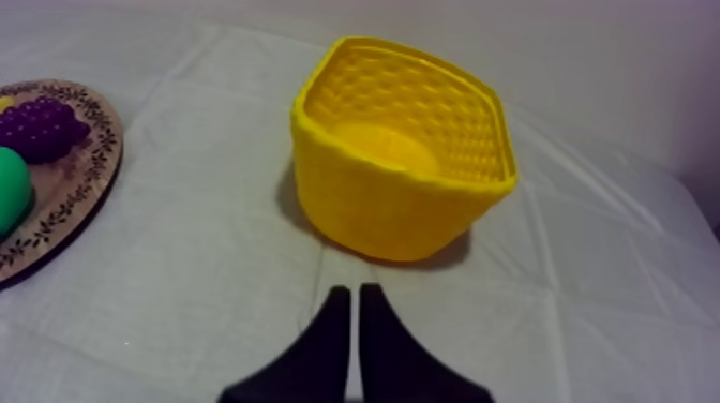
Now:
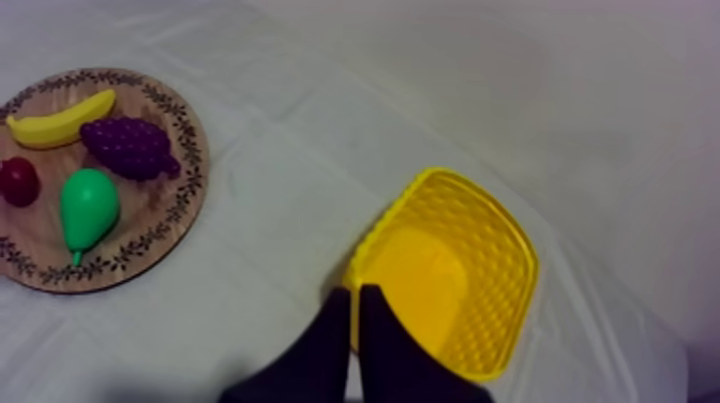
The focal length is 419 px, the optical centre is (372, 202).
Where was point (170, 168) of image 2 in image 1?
[80, 131]
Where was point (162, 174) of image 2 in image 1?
[74, 148]
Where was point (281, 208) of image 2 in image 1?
[207, 141]
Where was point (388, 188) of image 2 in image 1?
hidden
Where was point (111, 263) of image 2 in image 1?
[33, 240]
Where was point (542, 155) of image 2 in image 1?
[454, 33]
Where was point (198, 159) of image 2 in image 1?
[108, 122]
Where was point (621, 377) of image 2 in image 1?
[637, 213]
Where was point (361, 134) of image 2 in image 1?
[268, 67]
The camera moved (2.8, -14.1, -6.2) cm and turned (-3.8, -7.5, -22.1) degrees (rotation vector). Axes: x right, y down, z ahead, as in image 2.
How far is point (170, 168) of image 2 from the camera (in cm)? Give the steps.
In image 1: (80, 131)
Lens distortion: too large to triangulate
Estimated depth ≈ 40.4 cm
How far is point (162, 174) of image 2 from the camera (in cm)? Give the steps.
In image 1: (74, 148)
Lens distortion: too large to triangulate
Estimated depth ≈ 41.4 cm
